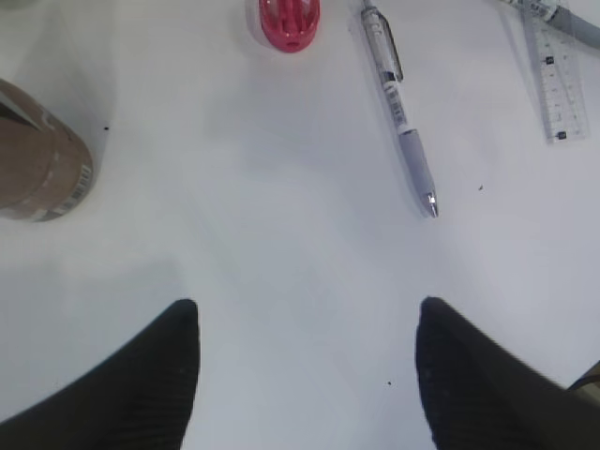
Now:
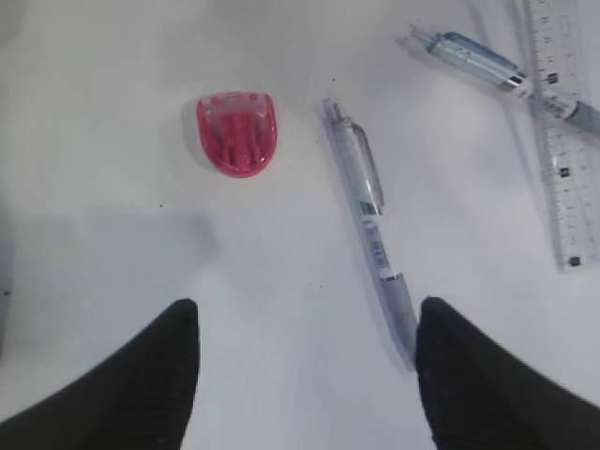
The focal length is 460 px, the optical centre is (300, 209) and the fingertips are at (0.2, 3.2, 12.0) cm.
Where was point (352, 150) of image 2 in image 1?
[377, 31]
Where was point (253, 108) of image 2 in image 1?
out of view
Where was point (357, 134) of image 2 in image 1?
[381, 21]
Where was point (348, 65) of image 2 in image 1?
out of view
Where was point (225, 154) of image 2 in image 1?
[279, 24]
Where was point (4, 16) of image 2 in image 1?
out of view
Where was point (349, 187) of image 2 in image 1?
[374, 65]
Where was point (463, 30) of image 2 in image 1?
out of view
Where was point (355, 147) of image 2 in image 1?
[380, 29]
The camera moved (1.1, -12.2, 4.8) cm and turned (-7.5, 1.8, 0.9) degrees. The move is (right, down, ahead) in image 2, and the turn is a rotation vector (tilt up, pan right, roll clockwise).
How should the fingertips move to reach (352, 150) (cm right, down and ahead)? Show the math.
In image 1: (377, 31)
Lens distortion: small
With the camera's turn undone = (377, 31) rotated by (7.5, -1.8, -0.9) degrees = (363, -42)
Disparity in y = -42 − 150 = -192 px
Pixels from centre = -42 − 209 = -251 px
Depth = (focal length × move down − pixels from centre × move ahead) / disparity = (460 × (-12.2) − (-251) × 4.8) / (-192) = (-5612 − (-1204.8)) / (-192) = -4407.2 / (-192) = 23.0 cm
Right of the camera = (x − centre x) × depth / focal length = (352 − 300) × 23.0 / 460 = 2.6 cm
Down from the camera = (y − centre y) × depth / focal length = (150 − 209) × 23.0 / 460 = -3.0 cm
From the fingertips = (right, down, depth) − fingertips = (2.6, -3.0, 23.0) − (0.2, 3.2, 12.0) = (2.4, -6.2, 11.0) cm
Is that point where the fingertips would close? no
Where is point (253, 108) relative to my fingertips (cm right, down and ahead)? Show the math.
In image 1: out of view, so can't triangulate
Depth by eye ≈ 21.7 cm
Right of the camera = (x − centre x) × depth / focal length = (253 − 300) × 21.7 / 460 = -2.2 cm
Down from the camera = (y − centre y) × depth / focal length = (108 − 209) × 21.7 / 460 = -4.8 cm
From the fingertips = (right, down, depth) − fingertips = (-2.2, -4.8, 21.7) − (0.2, 3.2, 12.0) = (-2.4, -8.0, 9.7) cm
Is that point where the fingertips would close? no
